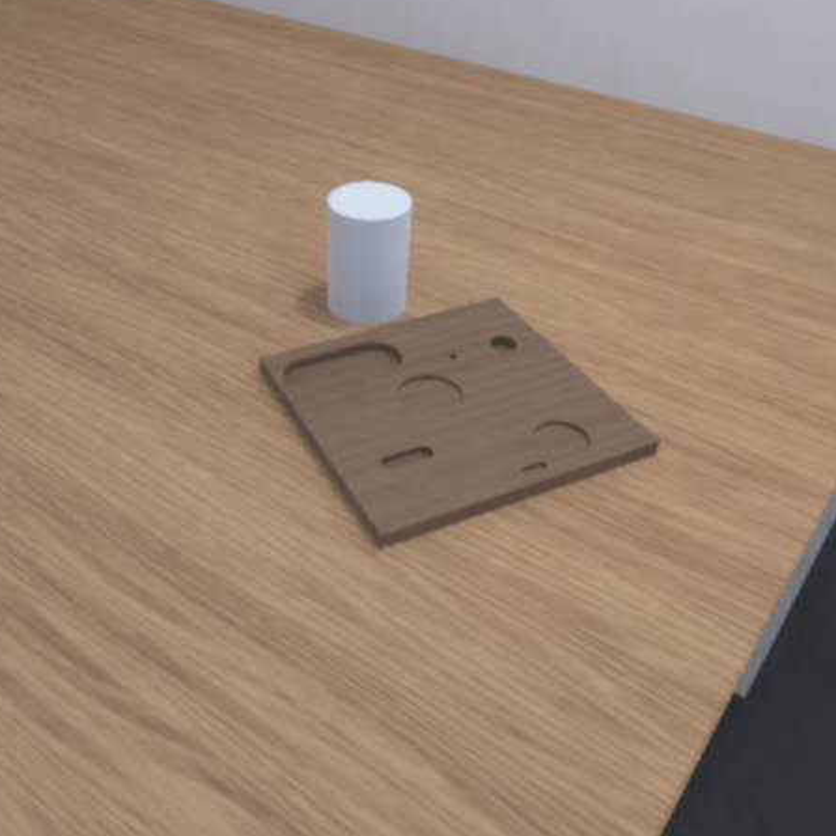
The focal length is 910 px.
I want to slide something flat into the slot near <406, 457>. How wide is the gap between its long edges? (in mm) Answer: Around 12 mm.
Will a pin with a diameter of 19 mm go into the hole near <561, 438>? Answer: Yes.
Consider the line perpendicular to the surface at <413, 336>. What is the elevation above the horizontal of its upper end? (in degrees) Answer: Around 90 degrees.
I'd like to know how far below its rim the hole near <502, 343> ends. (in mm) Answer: Around 8 mm.
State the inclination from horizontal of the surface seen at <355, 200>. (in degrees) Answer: Around 0 degrees.
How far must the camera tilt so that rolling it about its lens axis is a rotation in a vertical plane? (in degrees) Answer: Around 39 degrees.
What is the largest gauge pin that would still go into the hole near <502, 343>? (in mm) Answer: Around 19 mm.
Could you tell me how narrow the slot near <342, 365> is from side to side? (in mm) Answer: Around 37 mm.
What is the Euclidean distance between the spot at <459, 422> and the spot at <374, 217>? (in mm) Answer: Around 158 mm.
